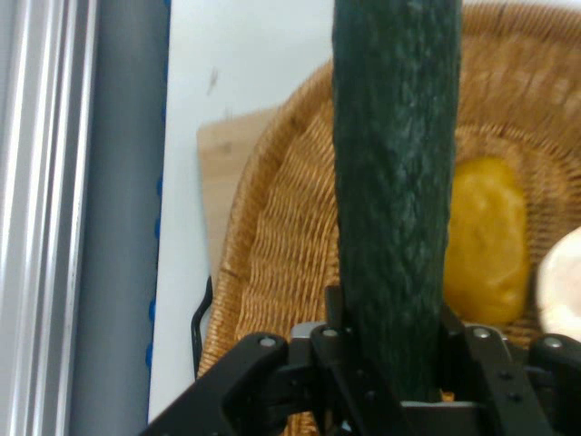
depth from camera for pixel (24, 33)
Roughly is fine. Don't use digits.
fifty-five centimetres
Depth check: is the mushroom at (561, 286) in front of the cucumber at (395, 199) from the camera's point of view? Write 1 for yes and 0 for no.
0
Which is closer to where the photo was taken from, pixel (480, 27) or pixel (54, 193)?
pixel (480, 27)
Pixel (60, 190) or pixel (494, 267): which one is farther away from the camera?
pixel (60, 190)
